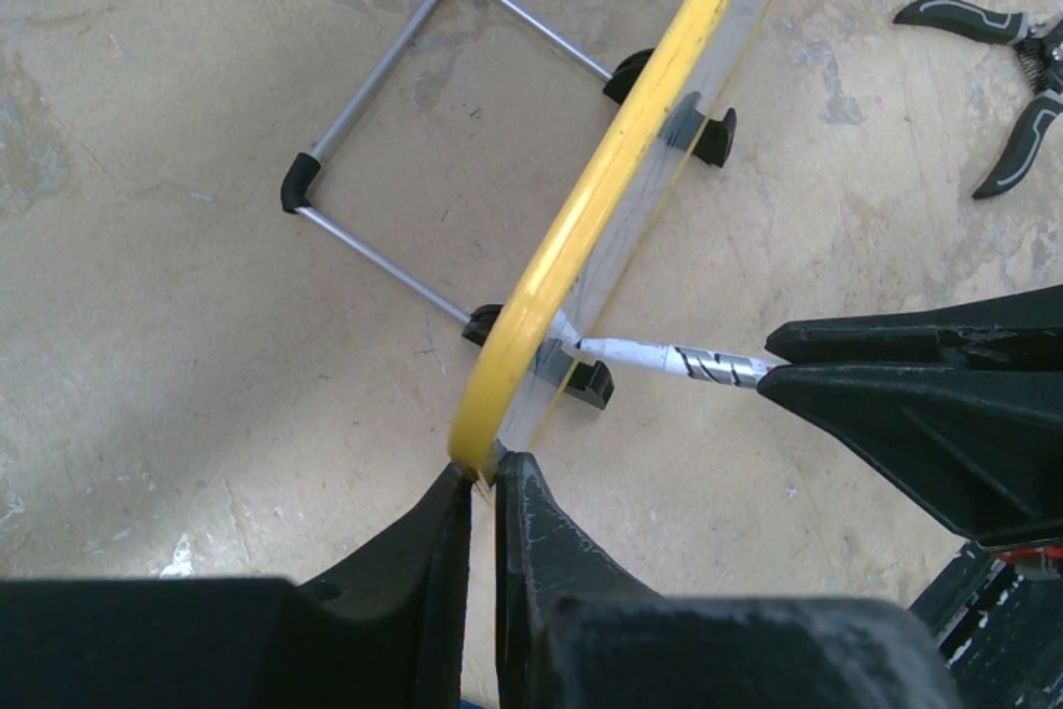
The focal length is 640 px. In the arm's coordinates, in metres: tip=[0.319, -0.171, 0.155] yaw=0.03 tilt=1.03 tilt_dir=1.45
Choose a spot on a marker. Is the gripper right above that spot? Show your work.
Marker: pixel (662, 358)
Where the gripper would land: (430, 466)
Gap right in the image ≈ 0.062 m
Gap up in the image ≈ 0.034 m
Image right, in the arm's axes = (cos(yaw), sin(yaw)) = (cos(0.03), sin(0.03)) = (1.000, 0.030)
Image up, in the arm's axes = (-sin(yaw), cos(yaw)) = (-0.030, 1.000)
Move = gap right × image right + gap up × image up = 0.062 × (1.000, 0.030) + 0.034 × (-0.030, 1.000) = (0.061, 0.036) m
Target = tip + move = (0.319, -0.171) + (0.061, 0.036) = (0.380, -0.135) m
Length of the move = √(0.061² + 0.036²) = 0.071 m
Lined up (within 0.02 m)? 0.071 ≥ 0.02, so no
